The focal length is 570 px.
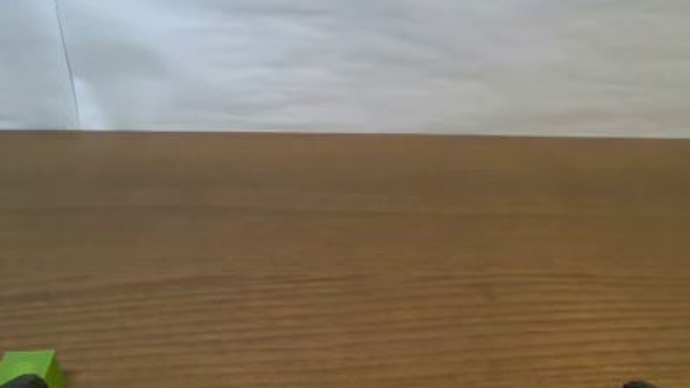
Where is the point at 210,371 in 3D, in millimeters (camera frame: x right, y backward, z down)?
(-80, -329, 106)

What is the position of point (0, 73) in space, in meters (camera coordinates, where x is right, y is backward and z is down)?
(-0.362, -0.595, -0.126)

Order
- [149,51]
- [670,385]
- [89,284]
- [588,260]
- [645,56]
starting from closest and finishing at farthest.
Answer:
[670,385], [89,284], [588,260], [149,51], [645,56]

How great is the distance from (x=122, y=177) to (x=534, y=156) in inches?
16.85

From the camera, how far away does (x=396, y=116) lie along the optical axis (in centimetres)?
65.5

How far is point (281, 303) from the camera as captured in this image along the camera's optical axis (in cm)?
38.8

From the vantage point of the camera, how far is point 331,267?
42.8 centimetres

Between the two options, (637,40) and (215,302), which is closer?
(215,302)

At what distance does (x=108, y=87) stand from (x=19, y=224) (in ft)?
0.68

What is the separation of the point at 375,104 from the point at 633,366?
0.39m

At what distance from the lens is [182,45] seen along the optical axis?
597 mm

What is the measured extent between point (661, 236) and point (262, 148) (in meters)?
0.39

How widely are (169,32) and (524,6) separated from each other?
36.6 centimetres

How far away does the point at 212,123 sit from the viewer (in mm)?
641

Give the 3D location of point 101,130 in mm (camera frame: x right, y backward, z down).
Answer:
(-272, -631, -70)

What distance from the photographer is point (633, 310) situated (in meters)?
0.40

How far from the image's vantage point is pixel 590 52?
2.079 ft

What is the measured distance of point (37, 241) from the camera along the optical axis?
0.44m

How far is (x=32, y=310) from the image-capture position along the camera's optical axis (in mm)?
367

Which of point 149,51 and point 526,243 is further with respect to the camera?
point 149,51

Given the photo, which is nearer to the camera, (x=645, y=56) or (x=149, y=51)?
(x=149, y=51)

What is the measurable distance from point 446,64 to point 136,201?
0.35 meters

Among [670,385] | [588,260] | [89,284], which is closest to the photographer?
[670,385]
